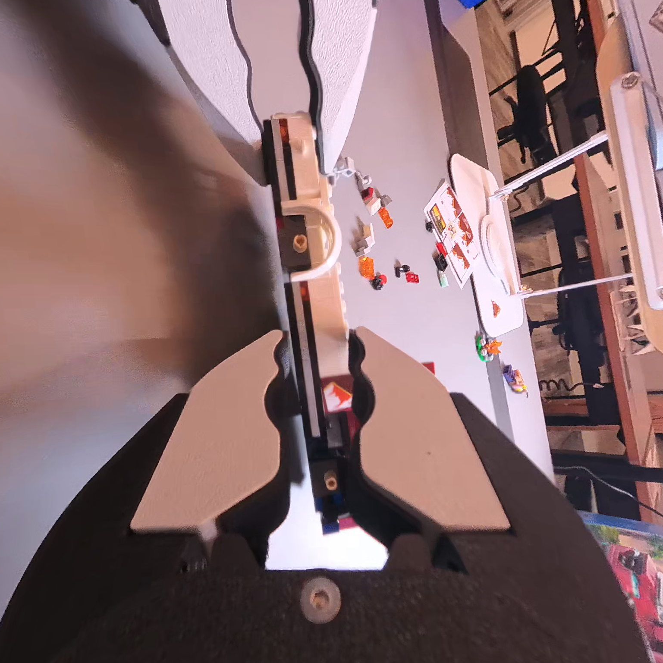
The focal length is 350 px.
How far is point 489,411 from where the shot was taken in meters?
0.401

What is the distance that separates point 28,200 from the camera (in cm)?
13.0

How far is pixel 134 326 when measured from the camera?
14.7cm

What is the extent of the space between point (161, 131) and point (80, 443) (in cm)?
14.7

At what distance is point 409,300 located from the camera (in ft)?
1.026

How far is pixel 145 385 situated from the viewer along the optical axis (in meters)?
0.145

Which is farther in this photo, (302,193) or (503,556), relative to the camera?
(302,193)

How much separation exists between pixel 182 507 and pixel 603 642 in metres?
0.069

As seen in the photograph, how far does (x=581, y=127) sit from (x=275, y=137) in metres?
1.966

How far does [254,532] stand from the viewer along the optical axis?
0.068 metres

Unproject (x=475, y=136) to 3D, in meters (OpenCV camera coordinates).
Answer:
(0.201, -0.270, 0.516)

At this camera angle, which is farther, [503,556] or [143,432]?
[143,432]

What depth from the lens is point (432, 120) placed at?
415mm

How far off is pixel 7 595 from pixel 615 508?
6.824 feet

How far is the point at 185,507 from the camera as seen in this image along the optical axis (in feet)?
0.206

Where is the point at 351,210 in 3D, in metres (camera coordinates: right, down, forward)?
(0.015, -0.091, 0.276)

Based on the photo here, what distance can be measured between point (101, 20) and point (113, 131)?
52 millimetres

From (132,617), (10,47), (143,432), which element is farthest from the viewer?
(10,47)

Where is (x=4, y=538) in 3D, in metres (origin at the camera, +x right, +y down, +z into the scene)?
(-0.107, 0.068, 0.105)

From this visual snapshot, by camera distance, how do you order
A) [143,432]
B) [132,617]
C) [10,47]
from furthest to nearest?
1. [10,47]
2. [143,432]
3. [132,617]

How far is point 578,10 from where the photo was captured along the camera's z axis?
1554 mm

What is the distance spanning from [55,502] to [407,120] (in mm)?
412
